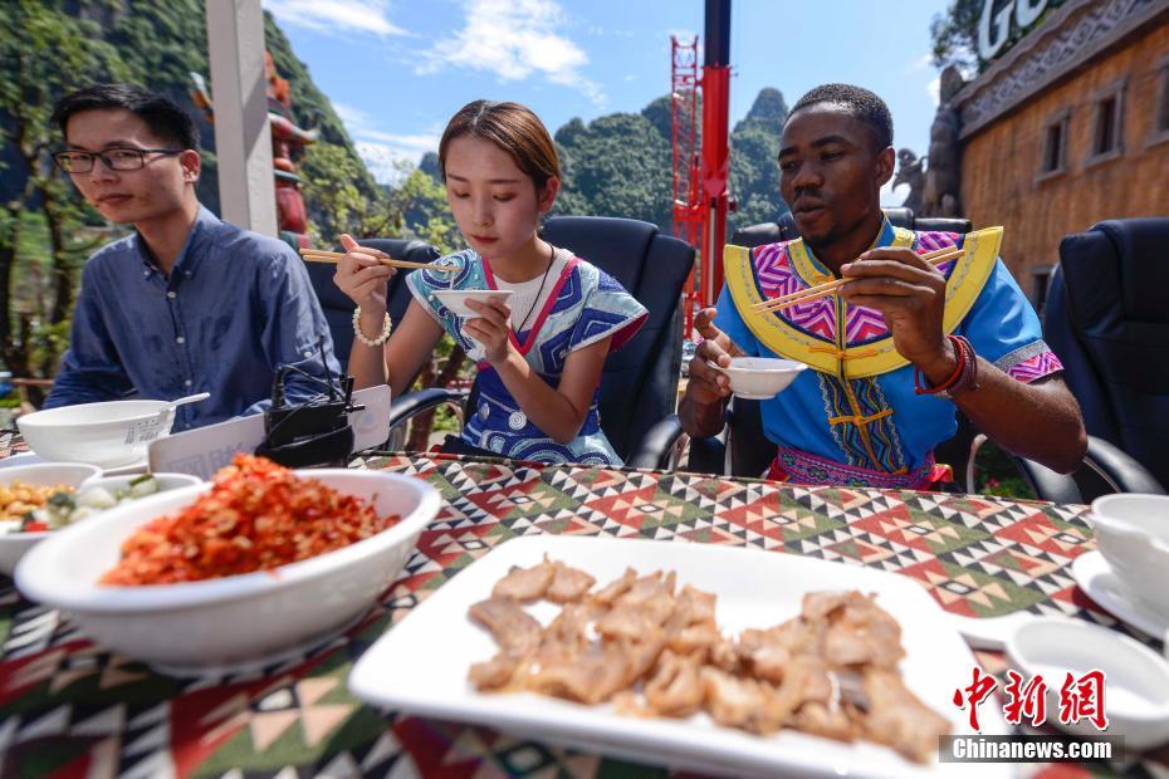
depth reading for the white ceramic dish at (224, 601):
14 inches.
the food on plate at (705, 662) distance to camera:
15 inches.
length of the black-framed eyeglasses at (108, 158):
6 inches.
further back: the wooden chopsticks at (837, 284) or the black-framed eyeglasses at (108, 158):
The black-framed eyeglasses.
